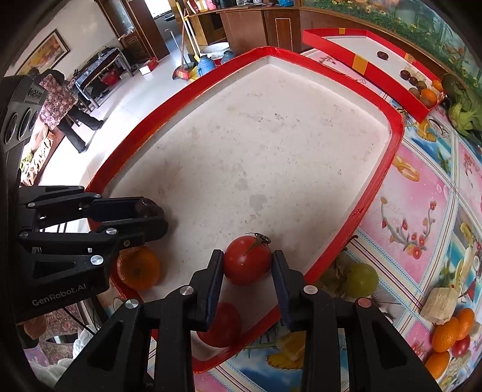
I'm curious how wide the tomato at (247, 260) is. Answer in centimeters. about 2.9 centimeters
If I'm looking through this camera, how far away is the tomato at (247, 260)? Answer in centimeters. about 10.4 centimeters
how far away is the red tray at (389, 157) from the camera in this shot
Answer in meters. about 0.121 meters
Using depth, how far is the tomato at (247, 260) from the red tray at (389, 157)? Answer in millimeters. about 144 millimeters
